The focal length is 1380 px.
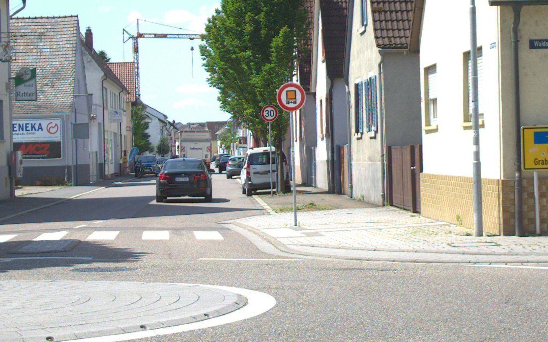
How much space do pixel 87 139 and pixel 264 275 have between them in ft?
192

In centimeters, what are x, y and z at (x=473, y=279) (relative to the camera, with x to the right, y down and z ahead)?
(223, 120, 1545)

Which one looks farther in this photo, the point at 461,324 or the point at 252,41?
the point at 252,41

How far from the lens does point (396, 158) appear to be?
1413 inches

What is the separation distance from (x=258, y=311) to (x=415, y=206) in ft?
72.6

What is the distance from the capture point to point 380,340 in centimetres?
1061

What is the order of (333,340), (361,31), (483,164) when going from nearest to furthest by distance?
1. (333,340)
2. (483,164)
3. (361,31)

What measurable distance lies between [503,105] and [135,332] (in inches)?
515

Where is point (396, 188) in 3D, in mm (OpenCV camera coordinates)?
(3195, 459, 35856)

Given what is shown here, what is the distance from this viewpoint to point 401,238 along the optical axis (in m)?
22.9

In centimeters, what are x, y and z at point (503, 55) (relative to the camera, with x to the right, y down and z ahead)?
(378, -189, 2271)

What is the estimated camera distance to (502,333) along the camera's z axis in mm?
10949

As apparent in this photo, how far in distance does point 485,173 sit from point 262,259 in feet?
20.0

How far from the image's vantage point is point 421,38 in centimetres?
3583

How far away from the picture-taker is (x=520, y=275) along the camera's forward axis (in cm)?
1581

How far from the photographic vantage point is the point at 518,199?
21972mm

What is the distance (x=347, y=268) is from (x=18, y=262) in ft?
15.6

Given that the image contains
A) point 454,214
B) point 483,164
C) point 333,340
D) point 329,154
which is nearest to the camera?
point 333,340

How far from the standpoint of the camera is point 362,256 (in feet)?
65.6

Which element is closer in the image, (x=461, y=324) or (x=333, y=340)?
(x=333, y=340)

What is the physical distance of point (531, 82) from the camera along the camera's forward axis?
72.0 feet

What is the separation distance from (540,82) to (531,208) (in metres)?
2.02
